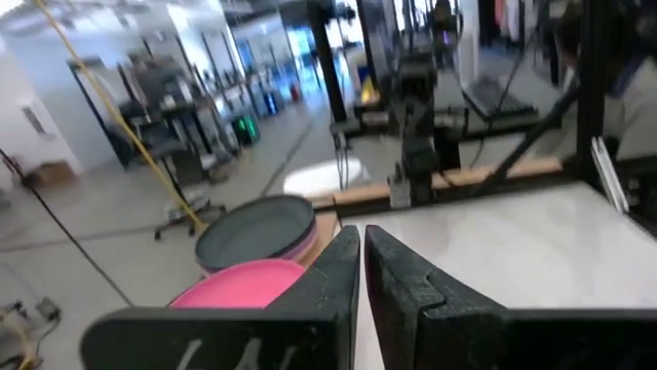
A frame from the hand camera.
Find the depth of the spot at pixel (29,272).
around 2.94 meters
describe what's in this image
A dark gripper points over a white tabletop with a pink dish and a dark grey dish at its left side, and a blurry lab or office space with desks and equipment behind.
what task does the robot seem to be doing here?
probably handling or sorting plates
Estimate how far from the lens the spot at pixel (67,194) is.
around 4.71 meters
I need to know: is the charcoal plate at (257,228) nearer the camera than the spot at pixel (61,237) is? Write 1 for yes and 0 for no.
1
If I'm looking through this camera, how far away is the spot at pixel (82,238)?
around 3.24 meters
